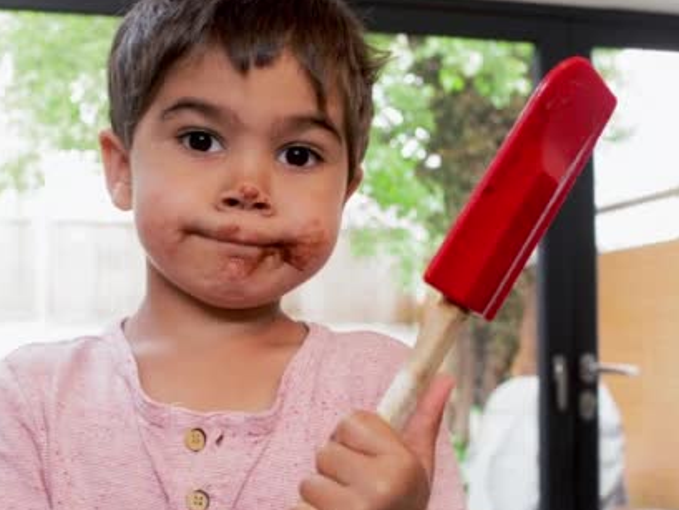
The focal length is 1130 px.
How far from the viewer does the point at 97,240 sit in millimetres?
2732

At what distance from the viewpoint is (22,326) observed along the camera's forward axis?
268cm

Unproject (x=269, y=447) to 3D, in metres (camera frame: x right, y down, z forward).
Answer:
(-0.05, 0.15, 0.89)

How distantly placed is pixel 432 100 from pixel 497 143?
212 millimetres

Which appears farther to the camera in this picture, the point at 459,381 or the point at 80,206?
the point at 459,381

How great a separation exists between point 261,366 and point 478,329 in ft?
7.49

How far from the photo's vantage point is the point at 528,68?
10.0ft

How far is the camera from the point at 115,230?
275 centimetres

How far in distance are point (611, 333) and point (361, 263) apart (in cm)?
71

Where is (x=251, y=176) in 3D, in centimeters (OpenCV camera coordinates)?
(-7, -6, 87)

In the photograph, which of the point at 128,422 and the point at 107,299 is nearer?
the point at 128,422

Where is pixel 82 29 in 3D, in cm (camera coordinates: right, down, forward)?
(-61, -54, 268)

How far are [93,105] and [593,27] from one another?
52.9 inches

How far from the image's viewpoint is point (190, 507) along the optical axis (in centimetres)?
84

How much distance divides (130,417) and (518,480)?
2319 mm

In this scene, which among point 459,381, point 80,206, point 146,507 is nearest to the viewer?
point 146,507

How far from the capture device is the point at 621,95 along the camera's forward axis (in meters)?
3.15

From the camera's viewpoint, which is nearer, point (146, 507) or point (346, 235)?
point (146, 507)

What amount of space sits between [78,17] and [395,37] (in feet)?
2.73

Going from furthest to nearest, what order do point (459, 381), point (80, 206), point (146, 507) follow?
point (459, 381) → point (80, 206) → point (146, 507)

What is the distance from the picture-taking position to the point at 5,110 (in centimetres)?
263

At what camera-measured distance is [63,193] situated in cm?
266

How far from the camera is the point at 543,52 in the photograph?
301cm
